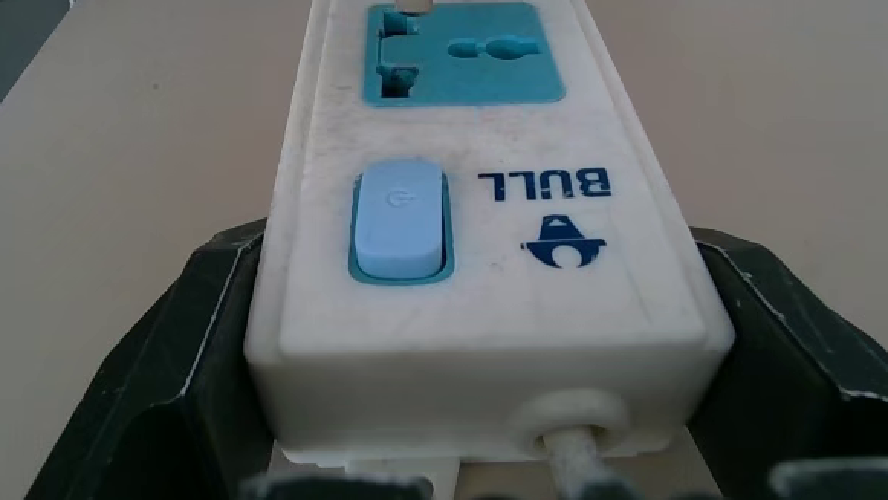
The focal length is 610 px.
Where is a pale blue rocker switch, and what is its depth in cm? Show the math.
Location: (396, 219)
Opposite edges: (355, 219), (442, 219)
Span in pixels = 442 - 355 = 87 px
Actual span ~ 1.1 cm
Distance from the camera = focal length * actual span / span in pixels = 610 * 1.1 / 87 = 7.7 cm
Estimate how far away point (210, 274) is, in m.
0.074
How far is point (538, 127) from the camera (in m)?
0.091
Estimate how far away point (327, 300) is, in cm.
6.9
